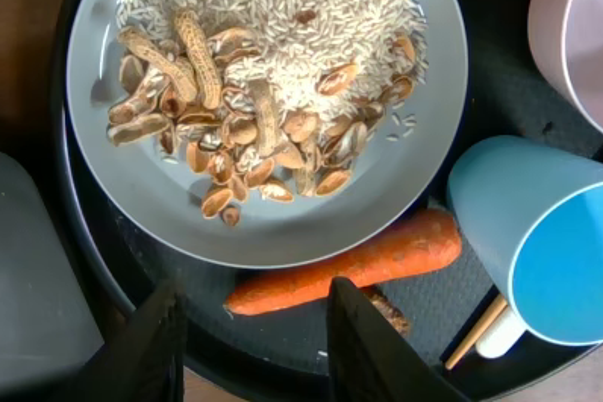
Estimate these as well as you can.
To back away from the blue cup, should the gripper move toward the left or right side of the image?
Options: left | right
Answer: left
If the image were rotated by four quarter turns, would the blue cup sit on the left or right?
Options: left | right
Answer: right
